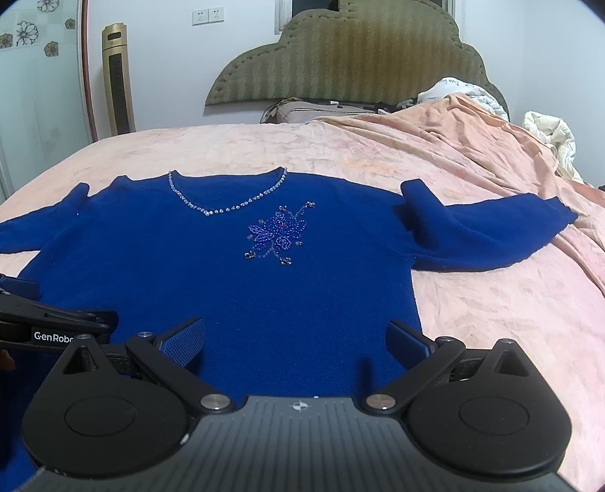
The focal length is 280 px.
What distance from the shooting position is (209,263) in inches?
9.28

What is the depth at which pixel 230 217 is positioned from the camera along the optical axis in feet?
0.920

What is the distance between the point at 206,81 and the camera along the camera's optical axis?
4.087ft

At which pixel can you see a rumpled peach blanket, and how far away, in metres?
(473, 133), 0.604 metres

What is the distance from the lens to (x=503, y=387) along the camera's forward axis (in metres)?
0.052

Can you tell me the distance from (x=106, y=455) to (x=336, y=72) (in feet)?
5.506

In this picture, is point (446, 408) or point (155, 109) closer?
point (446, 408)

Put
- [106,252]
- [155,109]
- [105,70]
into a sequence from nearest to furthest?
[106,252] < [105,70] < [155,109]

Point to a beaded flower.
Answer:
[278,237]

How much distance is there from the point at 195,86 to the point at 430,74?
1.427 metres

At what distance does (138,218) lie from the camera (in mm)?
275

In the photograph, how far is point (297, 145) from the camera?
541 mm

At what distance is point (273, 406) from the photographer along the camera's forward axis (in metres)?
0.056

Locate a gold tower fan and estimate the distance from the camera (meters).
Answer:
[118, 80], 0.922 meters

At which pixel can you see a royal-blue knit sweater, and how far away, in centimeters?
[212,273], 22.8 centimeters

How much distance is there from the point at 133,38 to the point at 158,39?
0.510ft

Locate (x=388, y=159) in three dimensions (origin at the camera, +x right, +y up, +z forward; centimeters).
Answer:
(16.4, 17.3, 48.3)

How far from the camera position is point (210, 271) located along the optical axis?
22.8 centimetres

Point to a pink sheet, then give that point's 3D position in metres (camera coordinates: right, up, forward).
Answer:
(492, 322), at (0.164, -0.059, 0.193)

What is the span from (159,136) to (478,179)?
2.449ft

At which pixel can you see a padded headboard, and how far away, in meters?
(352, 57), 1.278 meters

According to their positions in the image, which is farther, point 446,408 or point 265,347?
point 265,347

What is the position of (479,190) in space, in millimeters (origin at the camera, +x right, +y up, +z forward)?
(307, 108, 401)
